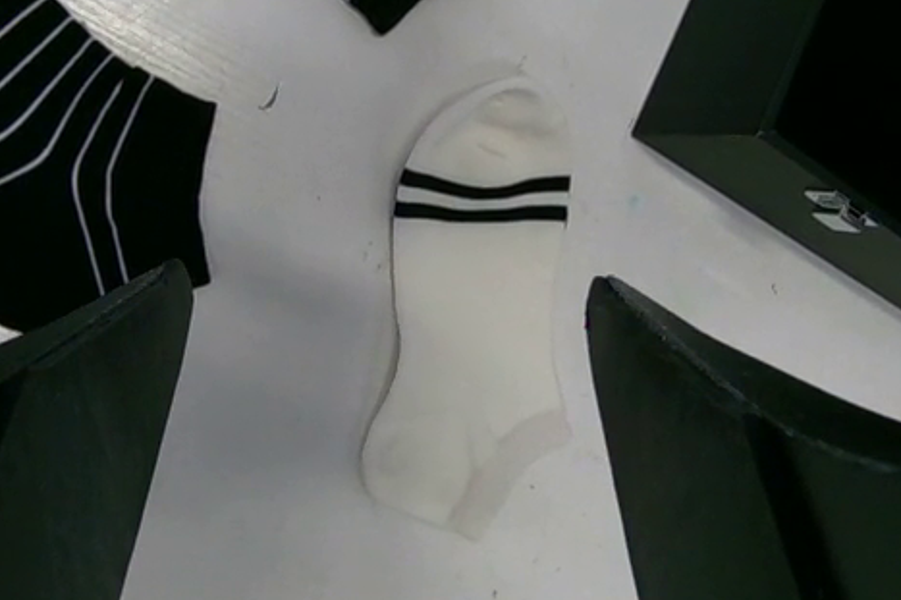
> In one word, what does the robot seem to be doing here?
Grasping
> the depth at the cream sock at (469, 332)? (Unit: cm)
32.2 cm
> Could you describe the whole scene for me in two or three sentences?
A white ankle sock with two black stripes lies flat on a white surface, between two dark gripper jaws. A black fabric item with thin white lines is at the left, and a dark box with a small metal clasp is at the upper right. A bit of another black object shows at the top edge.
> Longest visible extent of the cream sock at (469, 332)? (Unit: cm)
19.3 cm
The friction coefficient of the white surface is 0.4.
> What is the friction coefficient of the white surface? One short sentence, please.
The white surface has a friction coefficient of 0.4.
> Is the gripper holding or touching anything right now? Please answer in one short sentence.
No, its jaws are open and don't appear to be holding anything.
